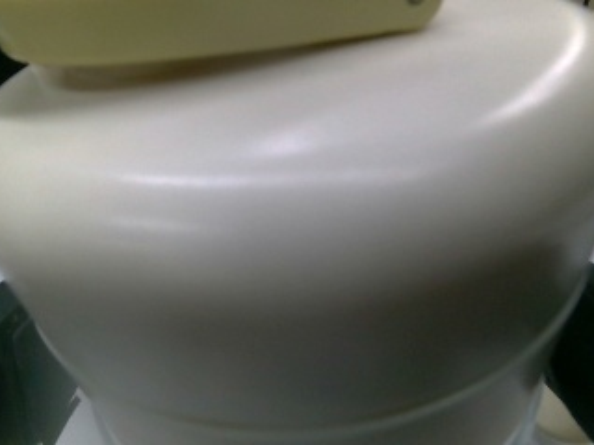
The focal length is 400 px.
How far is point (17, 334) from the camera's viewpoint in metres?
0.06

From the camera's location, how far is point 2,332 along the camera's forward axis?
57 mm

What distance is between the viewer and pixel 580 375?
7.2 cm

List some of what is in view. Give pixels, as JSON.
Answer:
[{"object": "lid", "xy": [201, 26]}]

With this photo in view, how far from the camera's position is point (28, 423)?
2.48 inches
